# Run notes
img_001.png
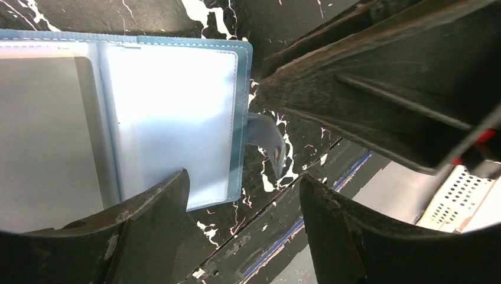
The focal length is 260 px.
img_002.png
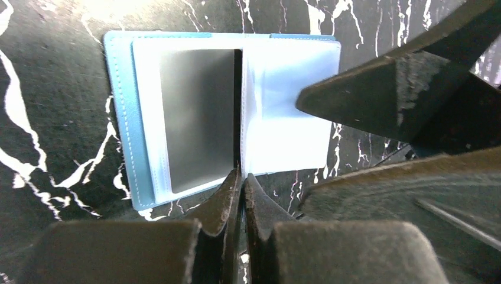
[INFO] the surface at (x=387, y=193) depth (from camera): 0.078 meters.
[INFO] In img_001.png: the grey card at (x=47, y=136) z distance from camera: 0.106 meters.
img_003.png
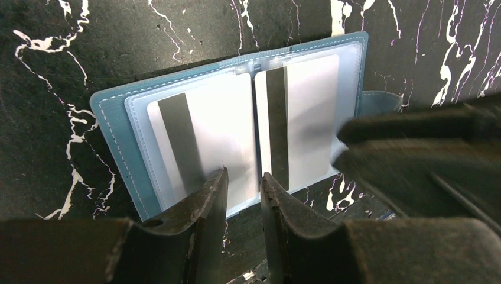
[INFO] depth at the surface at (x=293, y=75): 0.145 meters.
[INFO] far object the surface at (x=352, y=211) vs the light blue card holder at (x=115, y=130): The surface at (x=352, y=211).
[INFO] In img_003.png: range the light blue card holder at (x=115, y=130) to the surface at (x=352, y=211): 0.247 meters.
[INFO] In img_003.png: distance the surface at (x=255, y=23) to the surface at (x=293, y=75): 0.036 meters.
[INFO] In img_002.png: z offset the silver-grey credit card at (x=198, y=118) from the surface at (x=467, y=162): 0.093 meters.
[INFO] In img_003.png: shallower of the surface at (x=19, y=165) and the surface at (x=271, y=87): The surface at (x=19, y=165).
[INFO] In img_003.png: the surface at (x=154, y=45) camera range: 0.110 meters.
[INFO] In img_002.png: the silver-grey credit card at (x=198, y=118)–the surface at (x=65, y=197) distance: 0.086 meters.
